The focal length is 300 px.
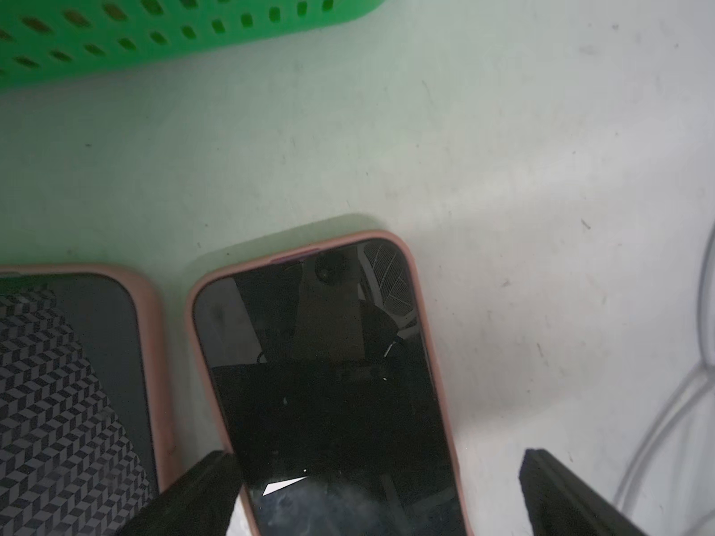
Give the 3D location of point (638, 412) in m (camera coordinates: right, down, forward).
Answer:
(0.128, 0.061, 0.141)

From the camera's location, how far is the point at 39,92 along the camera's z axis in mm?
86

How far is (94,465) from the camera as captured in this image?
3.40 inches

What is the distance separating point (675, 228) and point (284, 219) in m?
0.170

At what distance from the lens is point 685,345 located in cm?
14.4

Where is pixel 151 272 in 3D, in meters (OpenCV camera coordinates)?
(-0.067, 0.001, 0.095)

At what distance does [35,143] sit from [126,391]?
0.248 ft

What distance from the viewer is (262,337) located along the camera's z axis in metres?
0.096

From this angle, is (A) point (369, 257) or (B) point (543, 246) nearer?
(A) point (369, 257)

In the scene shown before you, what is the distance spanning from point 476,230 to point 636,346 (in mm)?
93

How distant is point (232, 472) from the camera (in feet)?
0.281

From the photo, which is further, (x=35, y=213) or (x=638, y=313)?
(x=638, y=313)

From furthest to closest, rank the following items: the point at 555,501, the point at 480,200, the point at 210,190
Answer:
the point at 480,200
the point at 210,190
the point at 555,501

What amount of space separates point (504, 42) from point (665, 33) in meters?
0.077

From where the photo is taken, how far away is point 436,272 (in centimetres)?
11.6

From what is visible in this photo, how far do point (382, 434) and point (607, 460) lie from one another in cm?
11.2

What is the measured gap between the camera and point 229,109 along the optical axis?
98mm

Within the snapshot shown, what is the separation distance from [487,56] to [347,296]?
0.100 m

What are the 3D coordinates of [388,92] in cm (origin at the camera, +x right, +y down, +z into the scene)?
(1.1, -5.9, 10.9)

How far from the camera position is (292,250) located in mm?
97

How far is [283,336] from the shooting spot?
9.7 centimetres

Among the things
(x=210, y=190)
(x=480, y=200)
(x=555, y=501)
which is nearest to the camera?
(x=555, y=501)

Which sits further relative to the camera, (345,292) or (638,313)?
(638,313)
